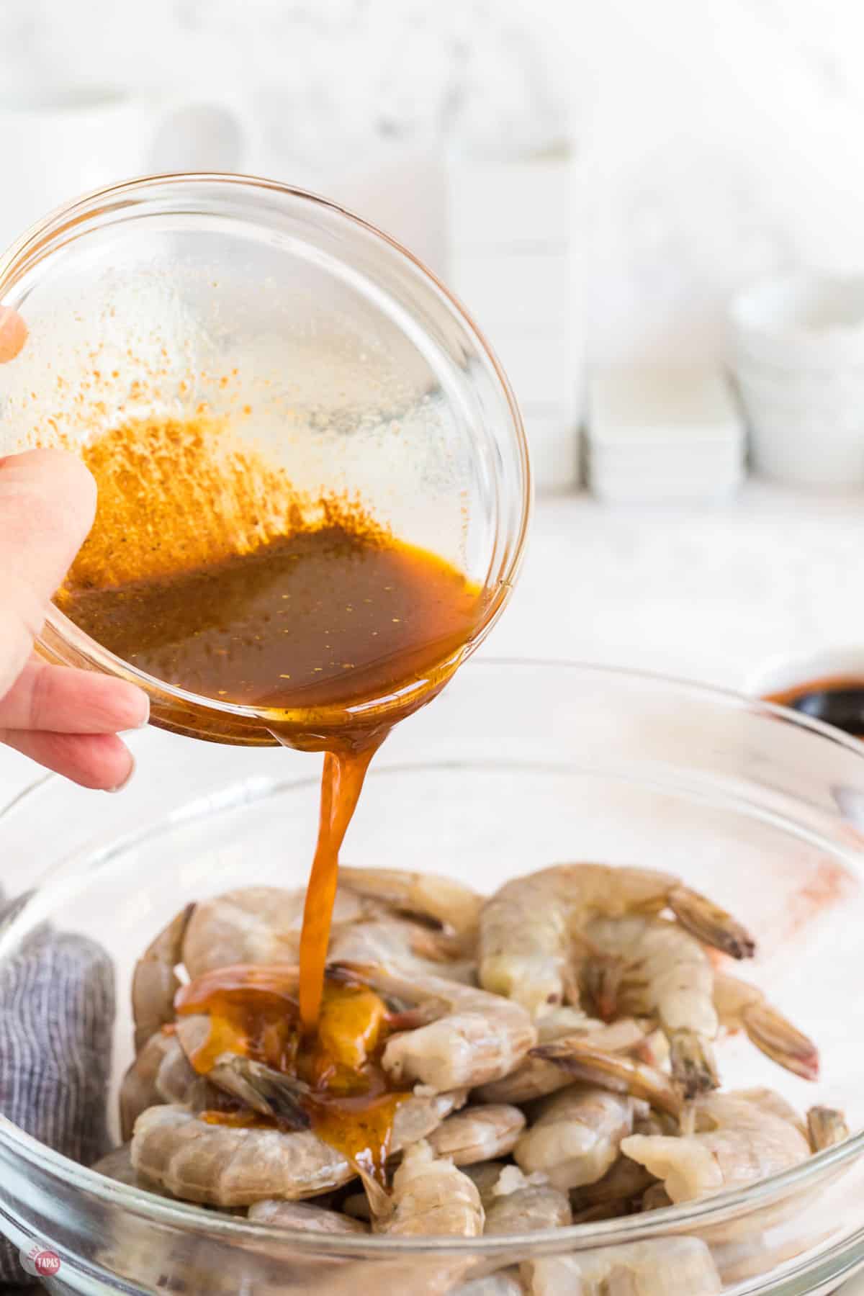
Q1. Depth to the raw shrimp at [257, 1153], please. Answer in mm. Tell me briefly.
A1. The z-distance from the camera to the raw shrimp at [257, 1153] is 584 millimetres.

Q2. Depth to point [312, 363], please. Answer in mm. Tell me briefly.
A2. The z-distance from the camera to point [312, 363] is 660 millimetres.

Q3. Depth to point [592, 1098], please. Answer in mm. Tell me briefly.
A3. The z-distance from the camera to point [592, 1098] is 623 millimetres.

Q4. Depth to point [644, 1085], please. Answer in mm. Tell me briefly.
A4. The z-distance from the camera to point [644, 1085] is 625 millimetres.

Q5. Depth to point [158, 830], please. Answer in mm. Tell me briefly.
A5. The z-distance from the camera to point [158, 830] is 724 millimetres.

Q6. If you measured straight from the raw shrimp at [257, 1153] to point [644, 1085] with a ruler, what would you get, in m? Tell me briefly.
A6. distance from the raw shrimp at [257, 1153] to point [644, 1085] is roughly 0.109 metres

